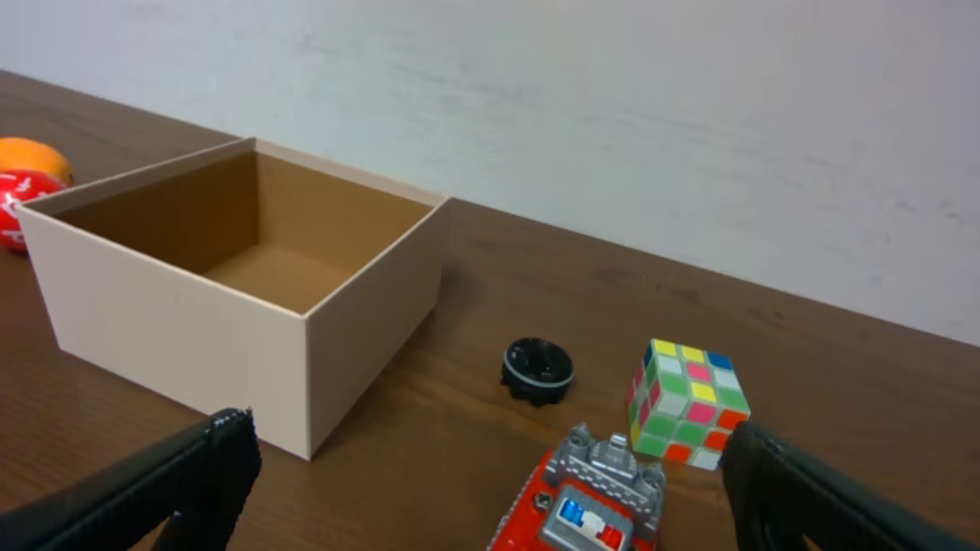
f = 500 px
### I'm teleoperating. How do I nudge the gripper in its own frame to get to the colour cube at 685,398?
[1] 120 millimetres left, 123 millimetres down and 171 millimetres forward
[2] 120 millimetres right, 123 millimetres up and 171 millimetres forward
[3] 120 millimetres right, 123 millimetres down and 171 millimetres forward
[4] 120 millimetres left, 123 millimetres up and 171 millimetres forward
[3] 120 millimetres right, 123 millimetres down and 171 millimetres forward

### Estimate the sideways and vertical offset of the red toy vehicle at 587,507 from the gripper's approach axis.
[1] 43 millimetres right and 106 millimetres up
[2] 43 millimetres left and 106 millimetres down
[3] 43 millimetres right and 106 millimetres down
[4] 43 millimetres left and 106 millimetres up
[3] 43 millimetres right and 106 millimetres down

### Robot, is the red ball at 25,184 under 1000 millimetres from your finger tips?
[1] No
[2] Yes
[2] Yes

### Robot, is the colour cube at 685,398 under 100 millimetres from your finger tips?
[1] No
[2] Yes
[1] No

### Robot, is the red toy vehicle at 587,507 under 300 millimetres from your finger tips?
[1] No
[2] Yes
[2] Yes

